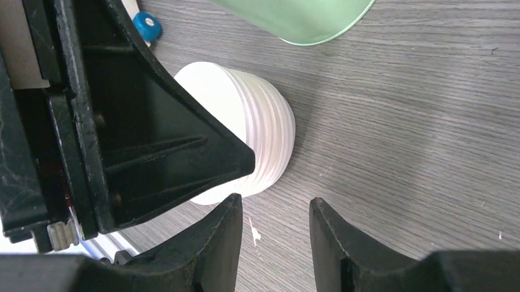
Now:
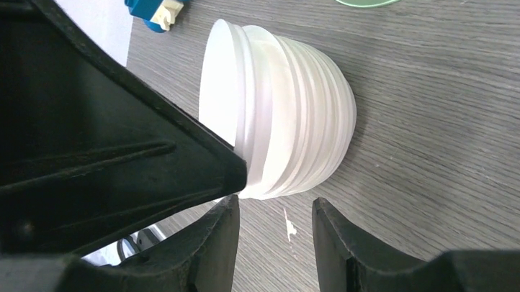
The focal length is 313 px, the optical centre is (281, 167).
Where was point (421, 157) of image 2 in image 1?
[352, 165]
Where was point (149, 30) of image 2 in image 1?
hidden
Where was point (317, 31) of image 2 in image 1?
[267, 67]
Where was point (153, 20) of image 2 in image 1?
hidden
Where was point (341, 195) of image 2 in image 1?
[294, 202]
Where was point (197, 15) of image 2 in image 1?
[163, 52]
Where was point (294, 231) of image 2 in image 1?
[258, 237]
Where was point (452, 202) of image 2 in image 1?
[377, 199]
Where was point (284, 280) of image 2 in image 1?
[253, 280]
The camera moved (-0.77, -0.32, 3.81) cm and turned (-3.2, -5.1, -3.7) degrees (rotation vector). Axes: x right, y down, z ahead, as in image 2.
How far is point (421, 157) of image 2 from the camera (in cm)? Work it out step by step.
Match in image 1: (352, 165)
Lens distortion: small
With the camera's turn undone = (352, 165) rotated by (3.2, 5.1, 3.7) degrees = (383, 153)
Parallax in x = 383 - 421 = -38 px
Pixels from centre = 383 - 281 = 102 px
Depth = (focal length * move right - pixels from centre * move ahead) / parallax = (313 * (-0.77) - 102 * 3.81) / (-38) = (-241.01 - 388.62) / (-38) = -629.63 / (-38) = 16.6 cm
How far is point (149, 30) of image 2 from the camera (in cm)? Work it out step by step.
Match in image 1: hidden, so can't triangulate
Depth ≈ 35.4 cm
